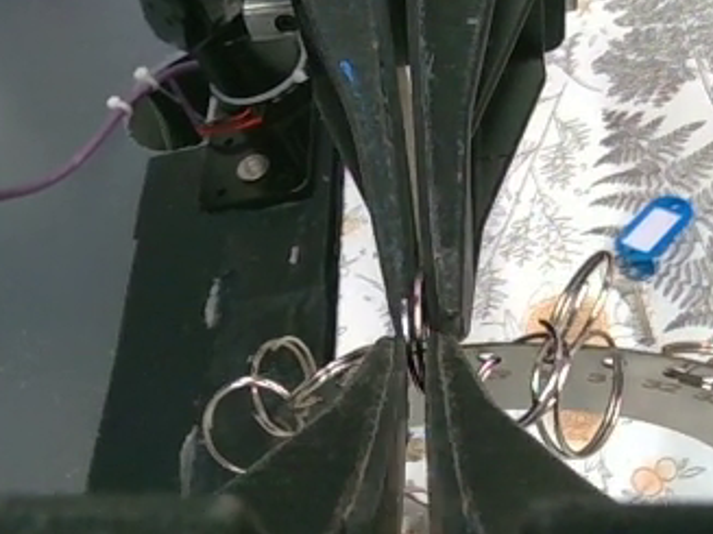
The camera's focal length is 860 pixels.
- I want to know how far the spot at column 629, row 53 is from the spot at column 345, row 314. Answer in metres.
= 0.221
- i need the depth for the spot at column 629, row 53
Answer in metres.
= 0.477
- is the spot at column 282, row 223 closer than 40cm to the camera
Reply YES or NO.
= NO
